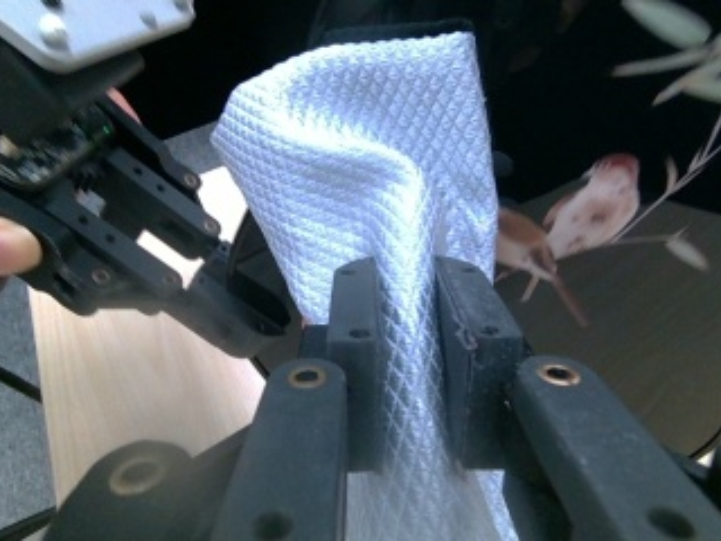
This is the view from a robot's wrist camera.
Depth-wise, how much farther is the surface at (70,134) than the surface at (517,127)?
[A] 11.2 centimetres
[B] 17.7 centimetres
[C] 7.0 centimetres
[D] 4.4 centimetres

D

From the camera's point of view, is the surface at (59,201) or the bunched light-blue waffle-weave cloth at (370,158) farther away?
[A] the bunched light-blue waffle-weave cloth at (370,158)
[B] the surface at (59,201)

B

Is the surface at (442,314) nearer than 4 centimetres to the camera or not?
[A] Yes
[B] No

B

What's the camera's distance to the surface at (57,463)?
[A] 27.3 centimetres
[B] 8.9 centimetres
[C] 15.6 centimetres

A

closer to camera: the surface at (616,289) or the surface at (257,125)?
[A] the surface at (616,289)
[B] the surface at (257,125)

B

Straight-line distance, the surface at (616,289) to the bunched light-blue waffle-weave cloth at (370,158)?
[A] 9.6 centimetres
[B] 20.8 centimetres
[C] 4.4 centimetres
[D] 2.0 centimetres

A

